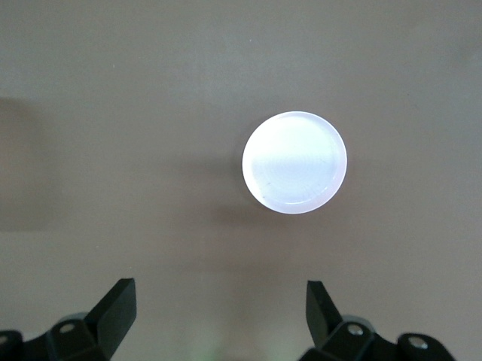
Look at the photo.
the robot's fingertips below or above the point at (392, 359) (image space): above
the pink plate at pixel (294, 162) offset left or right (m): right by 0.107
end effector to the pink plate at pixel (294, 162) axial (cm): 36.7
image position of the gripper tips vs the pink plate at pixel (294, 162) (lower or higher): lower
